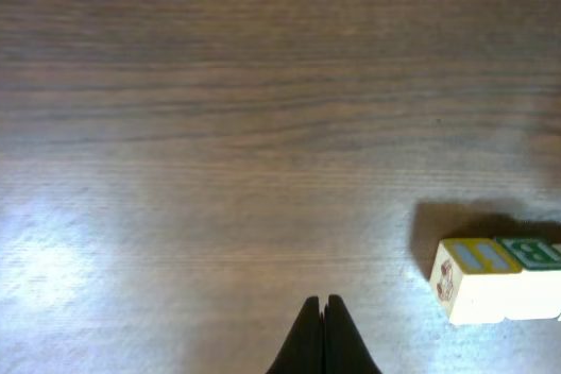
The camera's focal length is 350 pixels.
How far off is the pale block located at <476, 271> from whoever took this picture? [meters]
0.160 m.
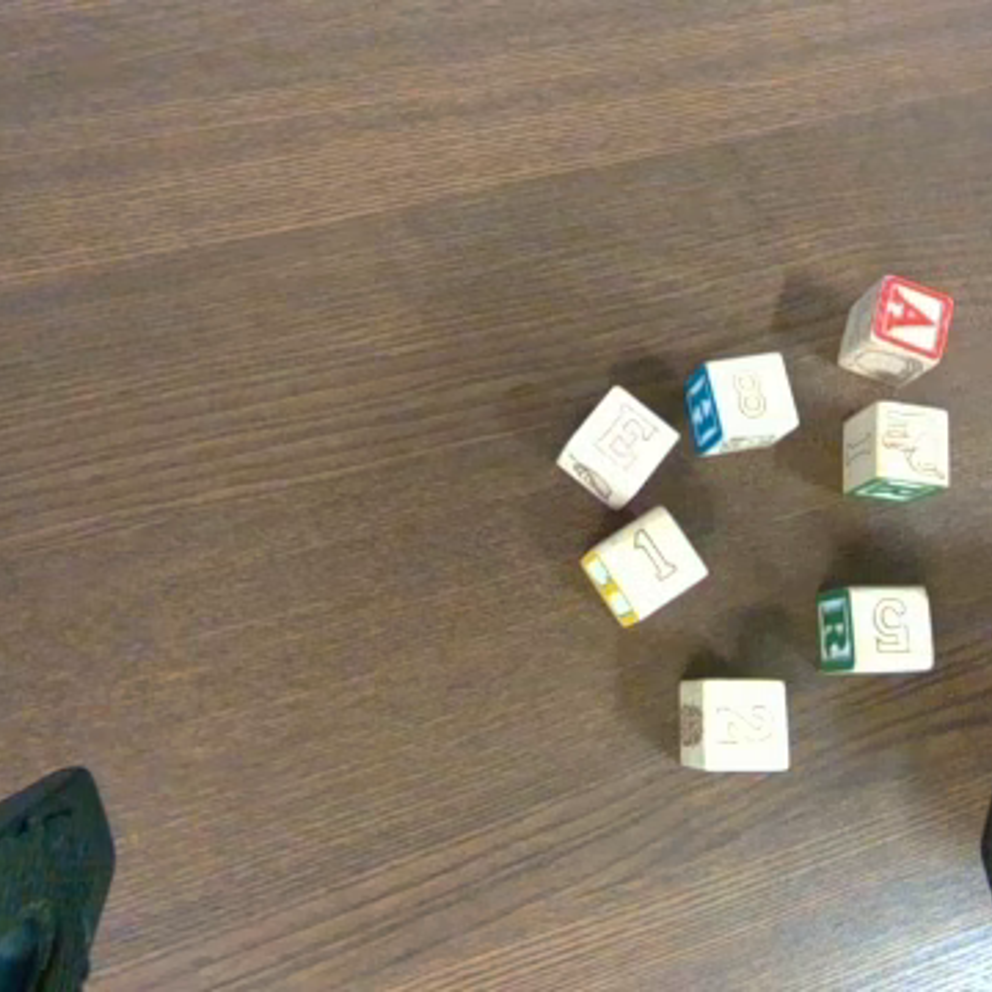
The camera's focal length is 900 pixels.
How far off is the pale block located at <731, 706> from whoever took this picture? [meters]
0.307 m.
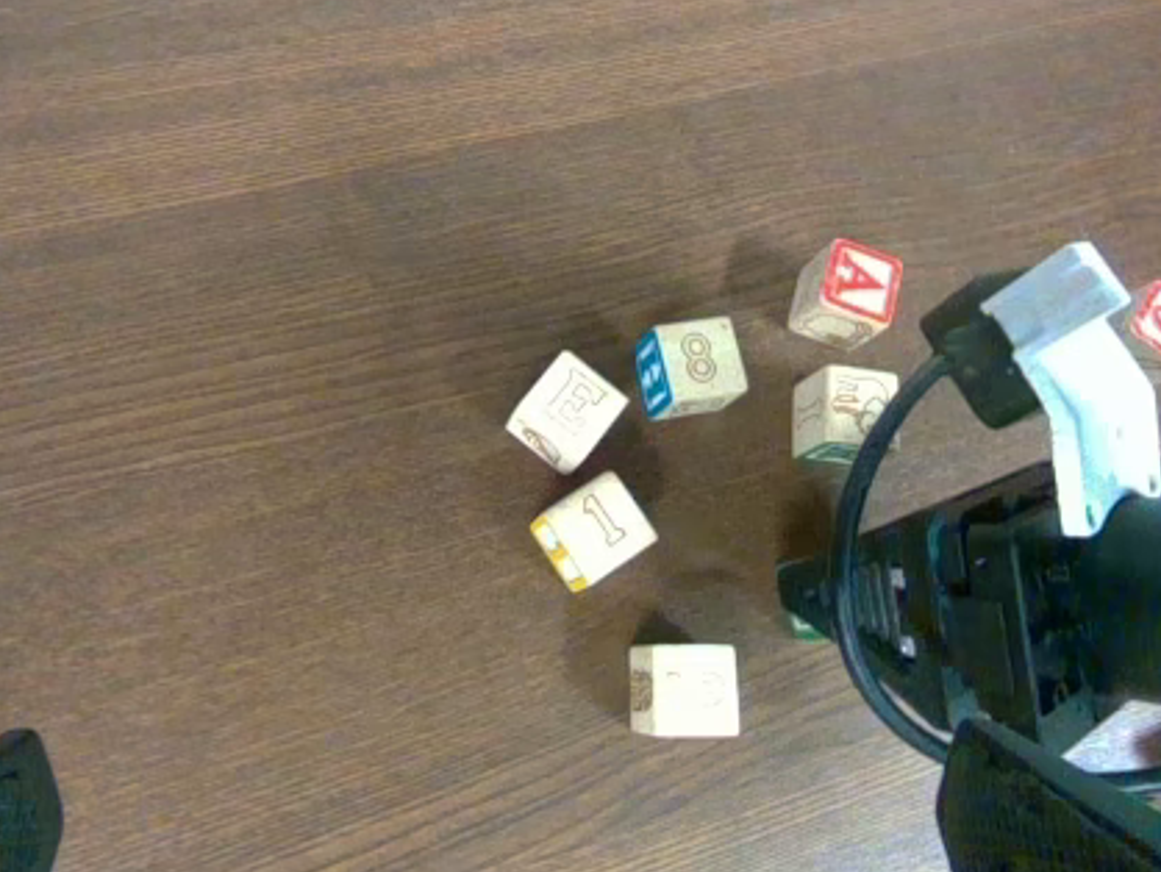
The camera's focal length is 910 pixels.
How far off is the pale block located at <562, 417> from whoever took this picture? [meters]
0.324 m.
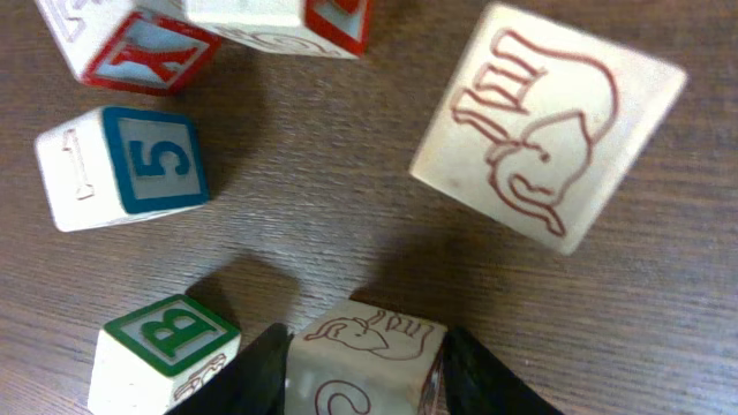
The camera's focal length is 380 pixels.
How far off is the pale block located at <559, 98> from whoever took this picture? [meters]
0.057 m.
